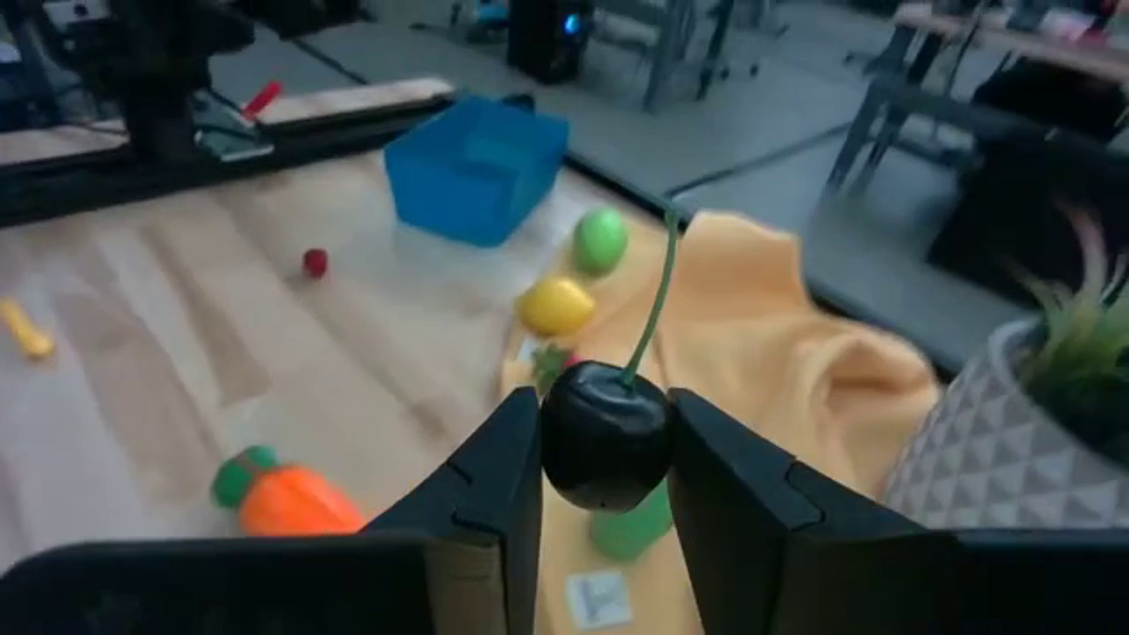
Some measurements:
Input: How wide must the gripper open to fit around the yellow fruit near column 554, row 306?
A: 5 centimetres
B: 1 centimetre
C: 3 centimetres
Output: A
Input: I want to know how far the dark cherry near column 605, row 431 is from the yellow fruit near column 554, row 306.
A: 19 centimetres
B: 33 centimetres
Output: B
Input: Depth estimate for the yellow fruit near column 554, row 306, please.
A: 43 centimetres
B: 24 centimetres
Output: A
